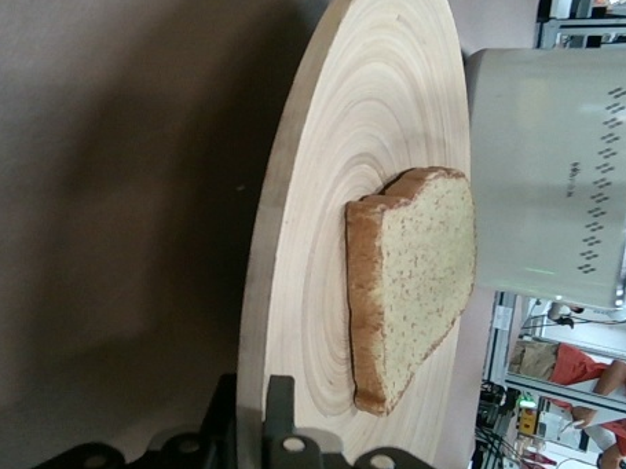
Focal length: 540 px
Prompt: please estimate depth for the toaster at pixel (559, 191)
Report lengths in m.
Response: 0.501 m

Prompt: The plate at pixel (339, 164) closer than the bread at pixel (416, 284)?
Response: Yes

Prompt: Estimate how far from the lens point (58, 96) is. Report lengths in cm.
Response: 13.4 cm

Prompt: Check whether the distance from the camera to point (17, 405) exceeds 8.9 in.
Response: No

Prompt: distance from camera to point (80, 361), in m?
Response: 0.154 m

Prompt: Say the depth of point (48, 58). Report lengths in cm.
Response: 13.0 cm

